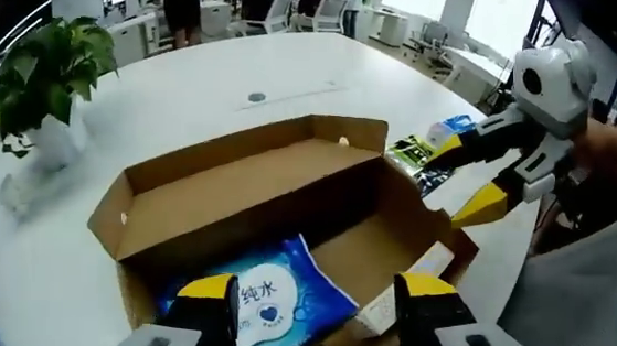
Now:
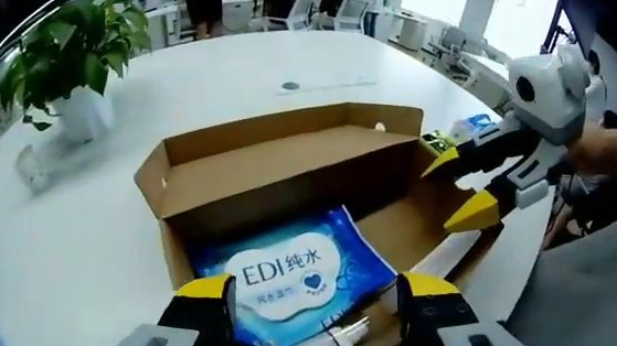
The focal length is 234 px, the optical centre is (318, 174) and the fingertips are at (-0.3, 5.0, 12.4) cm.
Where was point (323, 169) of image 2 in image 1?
[284, 195]
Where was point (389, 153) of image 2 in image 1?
[350, 173]
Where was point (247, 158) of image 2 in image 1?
[209, 183]
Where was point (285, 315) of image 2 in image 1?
out of view
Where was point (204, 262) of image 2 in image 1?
[166, 295]
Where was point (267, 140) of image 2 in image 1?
[228, 162]
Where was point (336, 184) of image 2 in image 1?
[294, 209]
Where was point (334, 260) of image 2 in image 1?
[291, 292]
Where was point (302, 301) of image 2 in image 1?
[259, 333]
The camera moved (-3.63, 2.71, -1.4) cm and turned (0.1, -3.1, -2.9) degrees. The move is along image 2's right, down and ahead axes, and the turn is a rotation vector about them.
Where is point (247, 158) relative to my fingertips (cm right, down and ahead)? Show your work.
Same point in image 1: (209, 183)
Lens distortion: too large to triangulate
Depth: about 26.7 cm
Right of the camera: about -8.3 cm
Down from the camera: about -1.9 cm
From the fingertips = (right, down, depth) - fingertips = (-8.3, -1.9, 26.7) - (-0.3, 5.0, 12.4) = (-8.0, -6.9, 14.3) cm
Between the fingers? no
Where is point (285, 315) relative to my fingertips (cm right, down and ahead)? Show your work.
Same point in image 1: out of view, so can't triangulate
Depth: about 17.2 cm
Right of the camera: about -2.8 cm
Down from the camera: about 12.2 cm
From the fingertips = (right, down, depth) - fingertips = (-2.8, 12.2, 17.2) - (-0.3, 5.0, 12.4) = (-2.5, 7.2, 4.8) cm
Between the fingers? no
